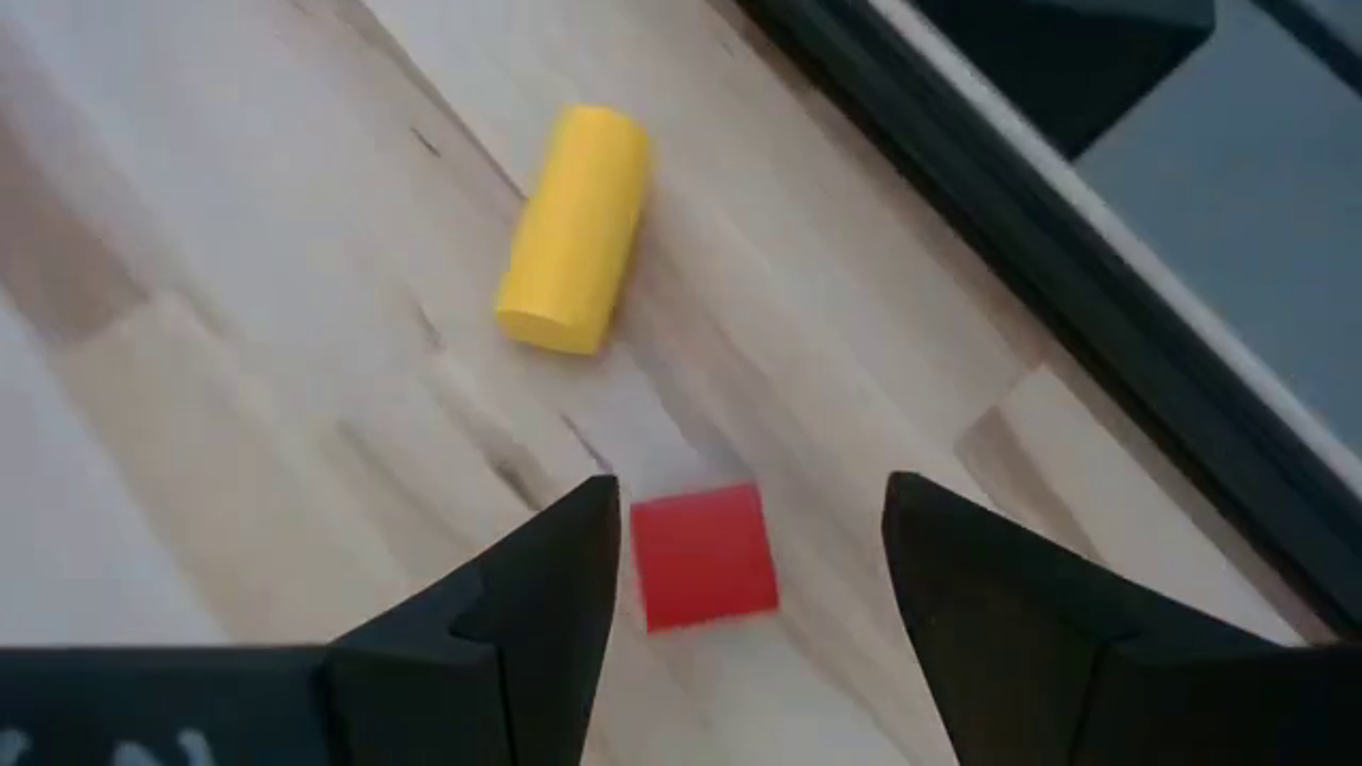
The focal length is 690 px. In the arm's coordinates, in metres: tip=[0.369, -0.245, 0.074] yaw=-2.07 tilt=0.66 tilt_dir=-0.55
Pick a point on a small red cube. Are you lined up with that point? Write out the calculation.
Small red cube: pixel (703, 558)
Where the gripper would land, going straight down: (730, 532)
Offset right in the image: about -0.006 m
Offset up in the image: about -0.006 m
Image right, in the arm's axes = (cos(yaw), sin(yaw)) = (cos(-2.07), sin(-2.07)) = (-0.479, -0.878)
Image up, in the arm's axes = (-sin(yaw), cos(yaw)) = (0.878, -0.479)
Move = offset right * image right + offset up * image up = -0.006 * (-0.479, -0.878) + (-0.006) * (0.878, -0.479) = (-0.002, 0.008) m
New position = tip + move = (0.369, -0.245) + (-0.002, 0.008) = (0.367, -0.237) m
Length of the move = sqrt((-0.002)^2 + 0.008^2) = 0.008 m
Lined up (within 0.02 m)? 0.008 < 0.02, so yes
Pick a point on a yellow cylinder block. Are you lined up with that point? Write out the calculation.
Yellow cylinder block: pixel (575, 226)
Where the gripper would land, going straight down: (730, 532)
Offset right in the image: about -0.037 m
Offset up in the image: about 0.071 m
Image right, in the arm's axes = (cos(yaw), sin(yaw)) = (cos(-2.07), sin(-2.07)) = (-0.479, -0.878)
Image up, in the arm's axes = (-sin(yaw), cos(yaw)) = (0.878, -0.479)
Move = offset right * image right + offset up * image up = -0.037 * (-0.479, -0.878) + 0.071 * (0.878, -0.479) = (0.080, -0.002) m
New position = tip + move = (0.369, -0.245) + (0.080, -0.002) = (0.449, -0.247) m
Length of the move = sqrt(0.080^2 + (-0.002)^2) = 0.080 m
Lined up (within 0.02 m)? 0.080 >= 0.02, so no
